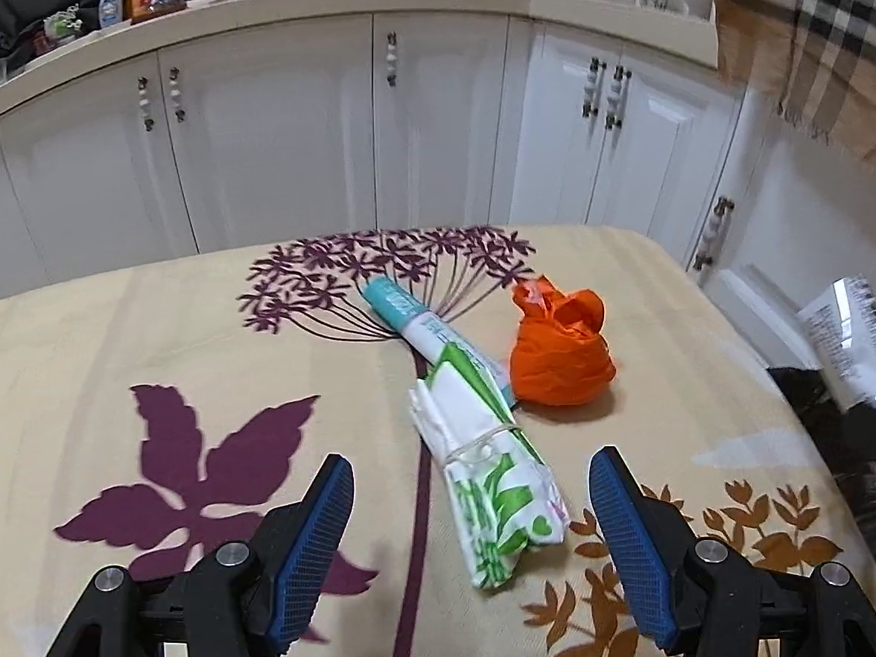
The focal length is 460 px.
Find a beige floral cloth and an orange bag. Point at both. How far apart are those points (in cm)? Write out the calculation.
Beige floral cloth: at (122, 417), depth: about 16.3 cm
Orange bag: at (561, 363), depth: about 16.8 cm
Offset in the image plane: about 19.5 cm
Depth offset = 16.8 - 16.3 = 0.5 cm
Straight-line distance = sqrt(offset in the image plane^2 + depth offset^2) = sqrt(19.5^2 + 0.5^2) = 19.5 cm
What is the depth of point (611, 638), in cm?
12.0
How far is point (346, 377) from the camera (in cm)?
19.3
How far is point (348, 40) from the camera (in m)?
0.73
